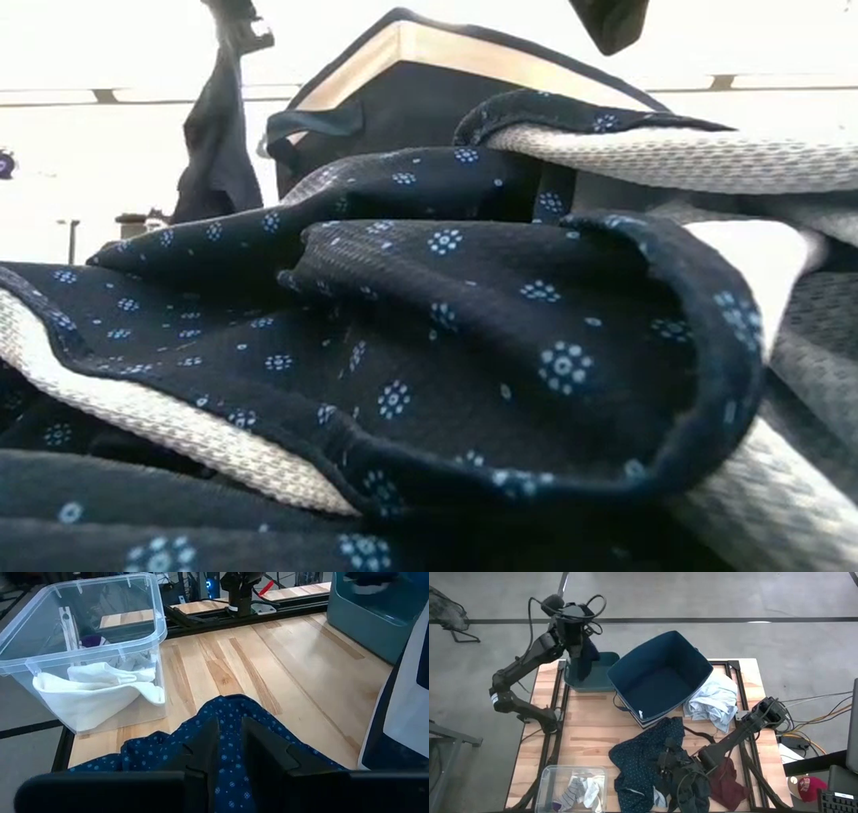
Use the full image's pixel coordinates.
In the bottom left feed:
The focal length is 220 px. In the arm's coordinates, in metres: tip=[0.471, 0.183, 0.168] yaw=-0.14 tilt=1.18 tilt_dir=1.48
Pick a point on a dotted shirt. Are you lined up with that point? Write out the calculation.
Dotted shirt: at (230, 716)
Spot straight below the gripper: (239, 797)
Gap right in the picture ≈ -0.005 m
Gap up in the picture ≈ 0.126 m
Picture right, in the arm's axes = (cos(yaw), sin(yaw)) = (cos(-0.14), sin(-0.14)) = (0.990, -0.140)
Picture up, in the arm's axes = (-sin(yaw), cos(yaw)) = (0.140, 0.990)
Move = gap right · picture right + gap up · picture up = -0.005 · (0.990, -0.140) + 0.126 · (0.140, 0.990) = (0.013, 0.125) m
New position = tip + move = (0.471, 0.183) + (0.013, 0.125) = (0.484, 0.308) m
Distance to move = √(0.013² + 0.125²) = 0.126 m
Lined up (within 0.02 m)? 0.126 ≥ 0.02, so no
